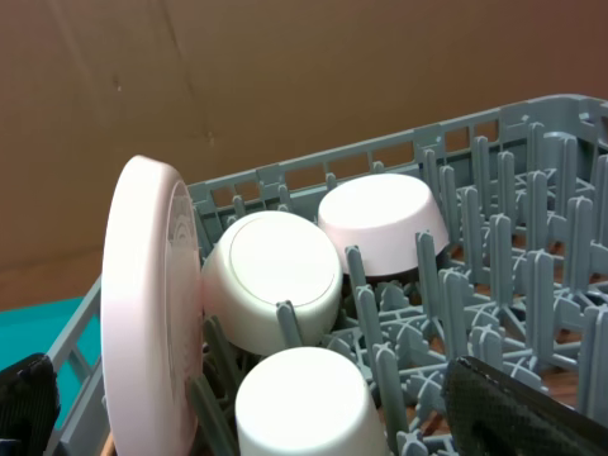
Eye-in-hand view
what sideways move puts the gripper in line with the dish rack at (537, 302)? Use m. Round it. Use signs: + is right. 0.18
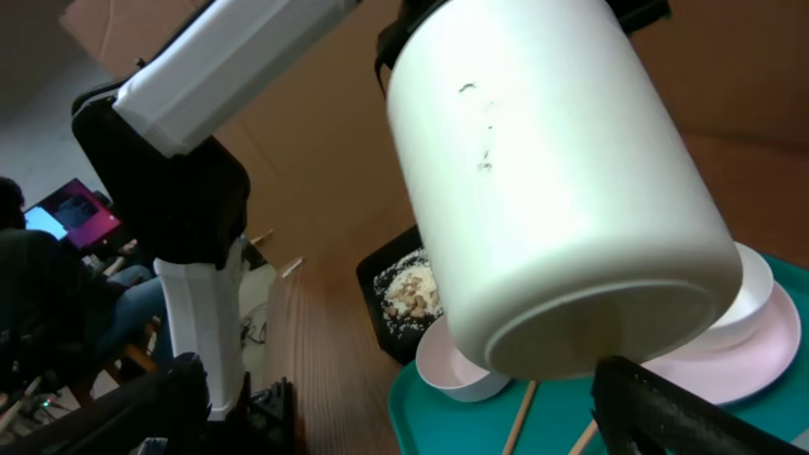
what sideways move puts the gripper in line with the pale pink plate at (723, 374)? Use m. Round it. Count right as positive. 0.27
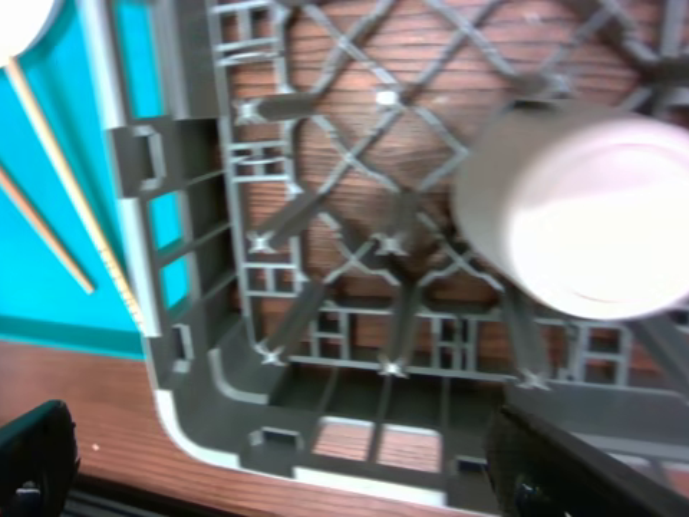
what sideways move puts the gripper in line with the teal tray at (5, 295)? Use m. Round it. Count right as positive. -0.23
